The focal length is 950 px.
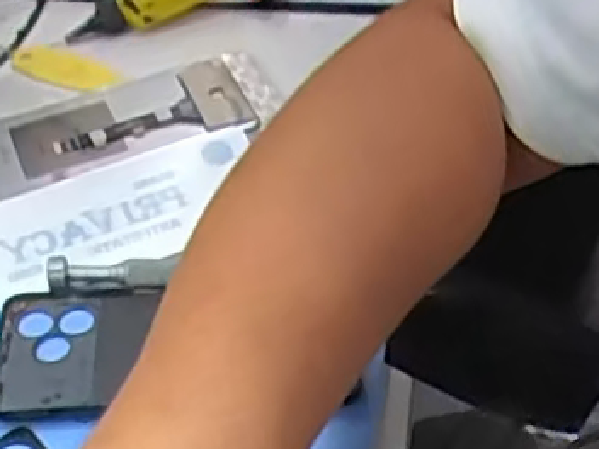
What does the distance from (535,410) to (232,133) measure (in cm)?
23.5

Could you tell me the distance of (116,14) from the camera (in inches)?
26.15

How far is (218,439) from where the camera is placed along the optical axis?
21.5cm

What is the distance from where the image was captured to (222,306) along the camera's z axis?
0.820 ft

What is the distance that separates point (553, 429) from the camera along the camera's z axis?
0.420 metres

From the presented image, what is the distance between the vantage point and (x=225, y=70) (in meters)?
0.594

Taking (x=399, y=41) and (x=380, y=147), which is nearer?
(x=380, y=147)

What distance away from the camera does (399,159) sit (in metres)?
0.306

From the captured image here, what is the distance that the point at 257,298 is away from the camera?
0.254 metres

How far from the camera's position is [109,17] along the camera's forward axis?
66.4 centimetres

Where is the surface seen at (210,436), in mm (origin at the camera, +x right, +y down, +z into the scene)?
(-21, 49, 215)

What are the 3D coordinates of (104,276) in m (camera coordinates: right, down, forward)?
(-0.098, 0.026, 0.471)

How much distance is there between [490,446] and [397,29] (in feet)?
1.084

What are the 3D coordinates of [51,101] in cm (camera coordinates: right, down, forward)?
(-15.7, -7.8, 60.1)

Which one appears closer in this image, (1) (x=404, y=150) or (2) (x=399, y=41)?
(1) (x=404, y=150)

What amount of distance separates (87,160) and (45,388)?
164mm

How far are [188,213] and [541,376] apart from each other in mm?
203

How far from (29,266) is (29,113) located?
0.454 ft

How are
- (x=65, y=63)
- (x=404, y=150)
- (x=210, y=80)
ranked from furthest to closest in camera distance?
(x=65, y=63) > (x=210, y=80) > (x=404, y=150)

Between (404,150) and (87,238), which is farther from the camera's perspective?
(87,238)

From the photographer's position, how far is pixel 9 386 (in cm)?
42.3

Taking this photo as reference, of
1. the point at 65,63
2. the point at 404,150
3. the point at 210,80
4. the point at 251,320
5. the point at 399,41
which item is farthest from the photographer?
the point at 65,63
